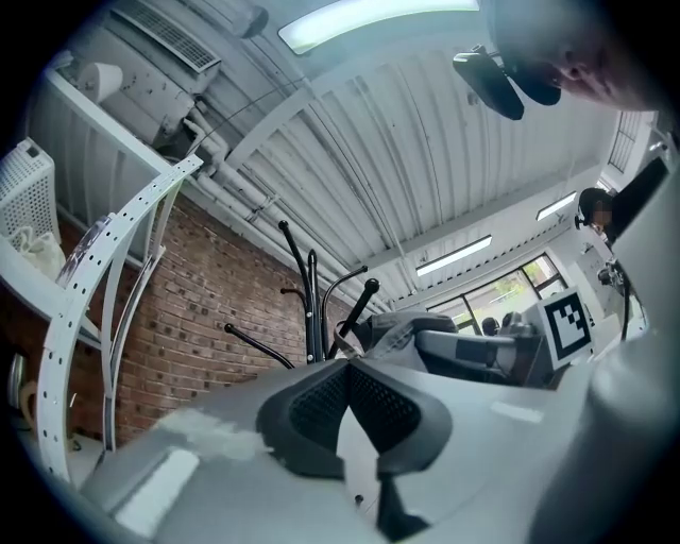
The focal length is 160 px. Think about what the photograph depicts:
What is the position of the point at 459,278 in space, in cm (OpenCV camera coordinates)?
(250.3, 8.9, 302.5)

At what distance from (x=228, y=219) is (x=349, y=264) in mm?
1630

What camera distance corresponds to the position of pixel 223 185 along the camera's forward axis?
100.6 centimetres

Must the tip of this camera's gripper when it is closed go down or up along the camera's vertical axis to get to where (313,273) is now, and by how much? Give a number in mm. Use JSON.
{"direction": "up", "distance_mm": 57}

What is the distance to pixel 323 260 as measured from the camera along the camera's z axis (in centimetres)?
173.0

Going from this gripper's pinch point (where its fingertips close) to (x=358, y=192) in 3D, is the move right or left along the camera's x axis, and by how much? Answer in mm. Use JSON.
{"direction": "right", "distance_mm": 139}

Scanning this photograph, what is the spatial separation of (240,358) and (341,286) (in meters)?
1.46

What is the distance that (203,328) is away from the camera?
0.72 metres

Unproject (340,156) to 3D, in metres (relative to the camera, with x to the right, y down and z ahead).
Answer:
(-0.026, -0.991, 1.164)

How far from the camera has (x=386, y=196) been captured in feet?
5.02

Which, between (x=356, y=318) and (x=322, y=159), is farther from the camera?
(x=322, y=159)

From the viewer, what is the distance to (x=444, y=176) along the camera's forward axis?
4.450ft

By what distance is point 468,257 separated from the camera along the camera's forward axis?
2.59m

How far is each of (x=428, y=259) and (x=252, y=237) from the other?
2512 mm

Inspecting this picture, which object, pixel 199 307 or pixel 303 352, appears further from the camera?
pixel 303 352

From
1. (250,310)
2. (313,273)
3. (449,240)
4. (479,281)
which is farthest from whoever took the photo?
(479,281)

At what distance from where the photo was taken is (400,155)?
46.59 inches

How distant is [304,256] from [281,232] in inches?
13.14

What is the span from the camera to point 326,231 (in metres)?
1.82

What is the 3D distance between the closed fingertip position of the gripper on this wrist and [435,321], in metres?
0.12

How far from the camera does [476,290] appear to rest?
300.5cm

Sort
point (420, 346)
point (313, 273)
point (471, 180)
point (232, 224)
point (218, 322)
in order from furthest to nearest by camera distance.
point (471, 180)
point (232, 224)
point (218, 322)
point (313, 273)
point (420, 346)

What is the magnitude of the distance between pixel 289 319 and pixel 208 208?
1144 mm

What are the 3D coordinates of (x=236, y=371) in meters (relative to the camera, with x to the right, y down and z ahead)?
(-0.644, 0.582, 0.771)

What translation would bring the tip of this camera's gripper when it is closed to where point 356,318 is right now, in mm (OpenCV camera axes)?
(11, 13, 127)

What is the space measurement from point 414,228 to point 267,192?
1755 millimetres

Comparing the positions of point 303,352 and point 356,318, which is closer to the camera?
point 356,318
